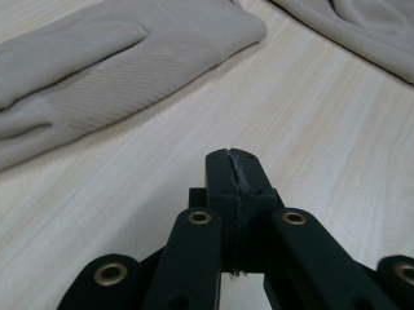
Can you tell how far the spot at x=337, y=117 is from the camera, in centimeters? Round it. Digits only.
18
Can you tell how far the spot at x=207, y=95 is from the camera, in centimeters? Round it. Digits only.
17
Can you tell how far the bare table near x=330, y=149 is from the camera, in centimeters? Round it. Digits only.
16
